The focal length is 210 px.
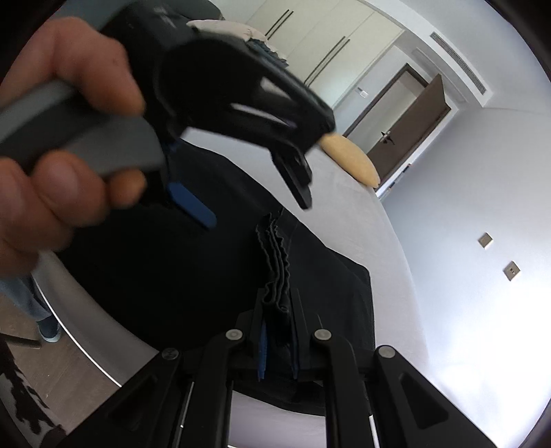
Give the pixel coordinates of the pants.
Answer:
(276, 262)

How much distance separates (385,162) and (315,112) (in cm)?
336.9

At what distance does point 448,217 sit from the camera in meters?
1.59

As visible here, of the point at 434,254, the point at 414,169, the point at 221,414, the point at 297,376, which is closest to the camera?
the point at 221,414

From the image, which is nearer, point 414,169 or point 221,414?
point 221,414

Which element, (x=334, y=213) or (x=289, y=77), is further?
(x=334, y=213)

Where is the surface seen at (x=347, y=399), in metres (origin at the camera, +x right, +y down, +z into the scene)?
(0.021, 0.046, 0.046)

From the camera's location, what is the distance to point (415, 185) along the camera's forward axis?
2.35 meters

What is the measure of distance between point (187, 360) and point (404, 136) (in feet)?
11.47

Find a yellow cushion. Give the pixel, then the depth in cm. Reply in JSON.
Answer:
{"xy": [351, 164], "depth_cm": 103.8}

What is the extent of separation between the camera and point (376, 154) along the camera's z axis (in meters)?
2.79

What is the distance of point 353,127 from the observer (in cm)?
287.7

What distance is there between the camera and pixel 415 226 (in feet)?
6.58

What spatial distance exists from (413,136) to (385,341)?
3.34 m

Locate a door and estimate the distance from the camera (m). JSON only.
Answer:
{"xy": [410, 117], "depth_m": 2.294}

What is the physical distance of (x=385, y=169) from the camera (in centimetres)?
285.4

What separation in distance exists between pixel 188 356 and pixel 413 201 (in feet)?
9.34

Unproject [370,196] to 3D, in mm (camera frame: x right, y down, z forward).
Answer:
(458, -206, 946)

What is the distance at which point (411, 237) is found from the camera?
1.98m

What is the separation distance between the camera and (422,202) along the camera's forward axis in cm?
208.9
